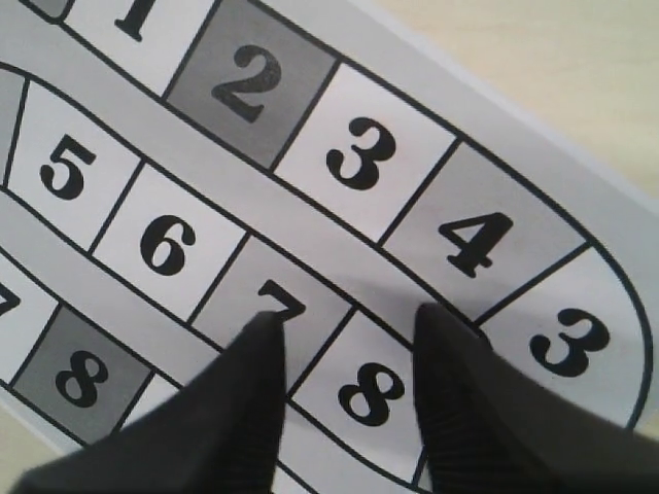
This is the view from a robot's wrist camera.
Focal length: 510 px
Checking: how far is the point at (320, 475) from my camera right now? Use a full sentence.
Measured from the camera, the point at (320, 475) is 0.189 metres away.
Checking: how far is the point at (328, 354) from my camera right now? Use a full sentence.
Measured from the camera, the point at (328, 354) is 0.181 metres away.
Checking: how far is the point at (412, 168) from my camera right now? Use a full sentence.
Measured from the camera, the point at (412, 168) is 0.165 metres away.
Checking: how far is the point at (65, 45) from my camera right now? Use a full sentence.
Measured from the camera, the point at (65, 45) is 0.185 metres away.
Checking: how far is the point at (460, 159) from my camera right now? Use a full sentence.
Measured from the camera, the point at (460, 159) is 0.161 metres away.
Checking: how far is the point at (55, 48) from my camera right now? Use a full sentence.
Measured from the camera, the point at (55, 48) is 0.186 metres away.
